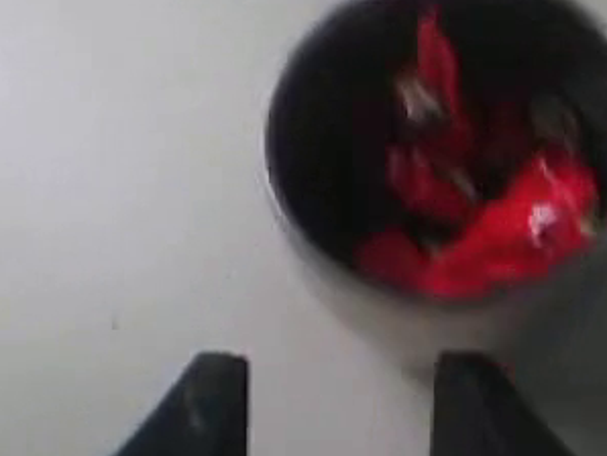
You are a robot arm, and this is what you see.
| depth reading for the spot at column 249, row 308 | 24 cm |
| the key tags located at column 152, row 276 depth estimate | key tags not found |
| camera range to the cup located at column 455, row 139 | 19 cm |
